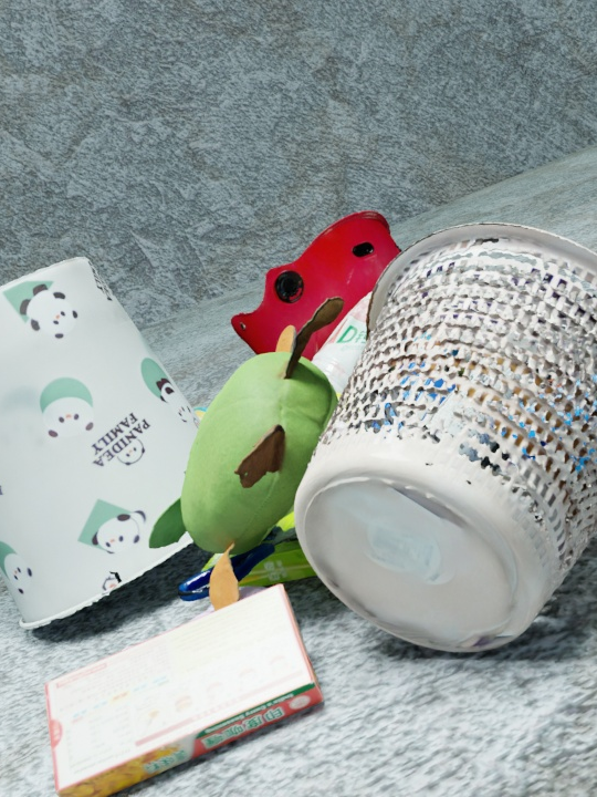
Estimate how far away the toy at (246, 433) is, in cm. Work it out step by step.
Edges: (339, 297), (207, 595)
Real size: about 22.6 cm
Apparent size = sqrt((339 - 207)^2 + (595 - 297)^2) = 326 px
Focal length: about 1010 px
Distance = focal length * real size / apparent size = 1010 * 22.6 / 326 = 70.0 cm
